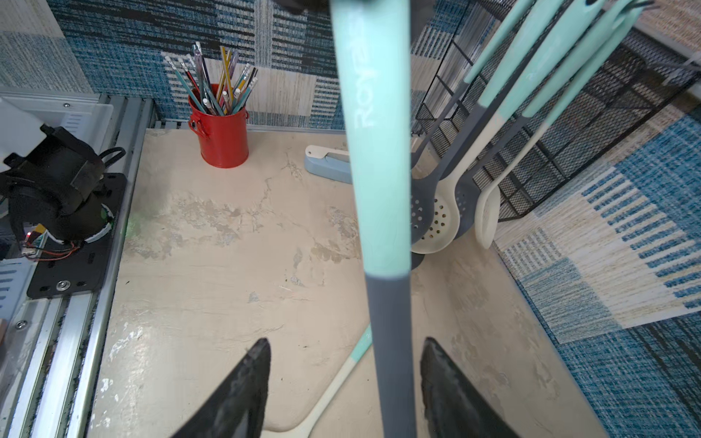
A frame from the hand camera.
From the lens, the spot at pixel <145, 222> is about 40 cm away.
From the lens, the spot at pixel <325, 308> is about 41 cm away.
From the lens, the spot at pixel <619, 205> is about 41 cm away.
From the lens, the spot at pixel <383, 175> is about 6 cm away.
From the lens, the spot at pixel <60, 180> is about 28 cm away.
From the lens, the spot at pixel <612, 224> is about 42 cm away.
